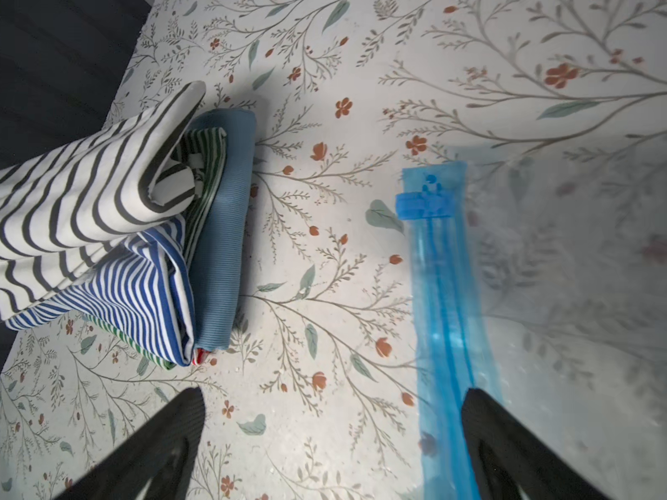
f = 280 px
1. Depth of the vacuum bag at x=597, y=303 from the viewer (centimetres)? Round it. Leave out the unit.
15
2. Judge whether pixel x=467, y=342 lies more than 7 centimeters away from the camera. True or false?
true
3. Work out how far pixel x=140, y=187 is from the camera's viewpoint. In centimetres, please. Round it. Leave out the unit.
17
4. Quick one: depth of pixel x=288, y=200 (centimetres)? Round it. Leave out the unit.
25
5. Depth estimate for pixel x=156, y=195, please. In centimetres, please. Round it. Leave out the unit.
18
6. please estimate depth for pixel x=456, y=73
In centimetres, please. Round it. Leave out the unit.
20
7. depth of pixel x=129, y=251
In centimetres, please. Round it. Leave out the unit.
21
